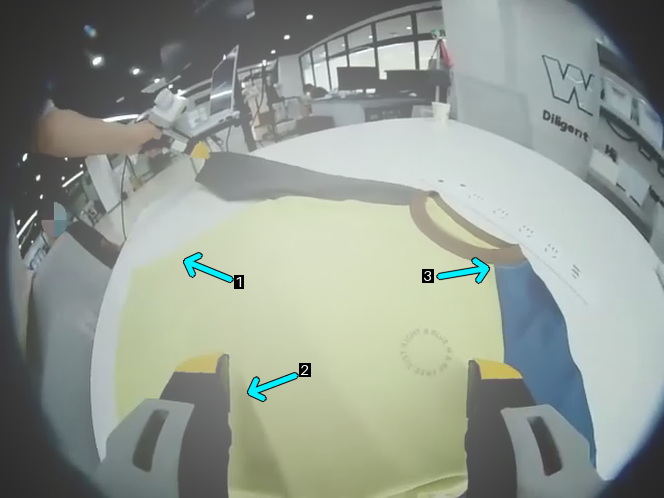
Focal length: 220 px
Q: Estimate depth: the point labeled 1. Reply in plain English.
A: From the lens, the point labeled 1 is about 22.3 centimetres away.
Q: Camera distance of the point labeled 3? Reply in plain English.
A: Relative to the camera, the point labeled 3 sits at a depth of 16.4 centimetres.
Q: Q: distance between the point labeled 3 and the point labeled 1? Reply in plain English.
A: distance from the point labeled 3 to the point labeled 1 is roughly 32.6 centimetres
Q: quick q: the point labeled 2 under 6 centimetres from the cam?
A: No
